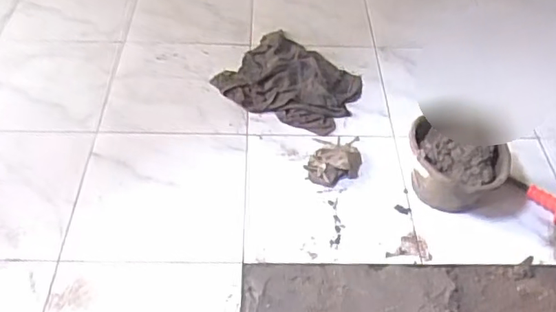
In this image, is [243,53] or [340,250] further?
[243,53]

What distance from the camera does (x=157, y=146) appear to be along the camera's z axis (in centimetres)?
144.8

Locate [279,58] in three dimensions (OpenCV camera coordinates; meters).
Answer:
(0.005, -0.309, 1.732)

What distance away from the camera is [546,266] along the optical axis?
4.063ft

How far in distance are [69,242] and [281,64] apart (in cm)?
84.5

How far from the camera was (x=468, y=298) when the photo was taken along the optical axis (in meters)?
1.185

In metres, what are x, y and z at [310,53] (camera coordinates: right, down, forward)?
(0.106, -0.332, 1.774)

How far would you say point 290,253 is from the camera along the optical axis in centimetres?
123.3

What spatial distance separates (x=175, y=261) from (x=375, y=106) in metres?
0.737

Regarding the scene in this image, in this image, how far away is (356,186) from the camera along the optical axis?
4.508ft

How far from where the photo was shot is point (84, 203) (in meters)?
1.268

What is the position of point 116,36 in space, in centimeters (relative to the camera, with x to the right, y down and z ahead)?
(-54.1, -40.1, 183.0)

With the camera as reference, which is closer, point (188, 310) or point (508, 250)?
point (188, 310)

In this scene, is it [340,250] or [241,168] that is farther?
[241,168]

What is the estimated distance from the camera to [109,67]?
5.502ft

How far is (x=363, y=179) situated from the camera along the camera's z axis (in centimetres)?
138.7

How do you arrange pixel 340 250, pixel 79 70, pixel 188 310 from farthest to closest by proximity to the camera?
pixel 79 70, pixel 340 250, pixel 188 310

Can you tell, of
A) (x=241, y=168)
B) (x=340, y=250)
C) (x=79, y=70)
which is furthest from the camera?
(x=79, y=70)

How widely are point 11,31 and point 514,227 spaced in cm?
164.2

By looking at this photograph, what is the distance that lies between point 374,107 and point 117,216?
77.4 centimetres

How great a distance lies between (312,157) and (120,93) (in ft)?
2.045

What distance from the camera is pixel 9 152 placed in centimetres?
141.6

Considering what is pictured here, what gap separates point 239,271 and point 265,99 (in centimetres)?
56.3
